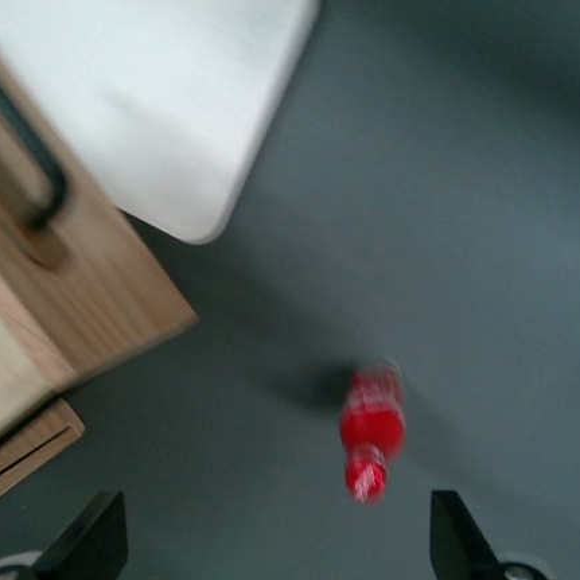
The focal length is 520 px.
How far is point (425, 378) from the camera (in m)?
0.520
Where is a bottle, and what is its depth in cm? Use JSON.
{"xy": [372, 417], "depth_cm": 39.9}
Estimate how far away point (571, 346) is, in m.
0.488
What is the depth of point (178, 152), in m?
0.504
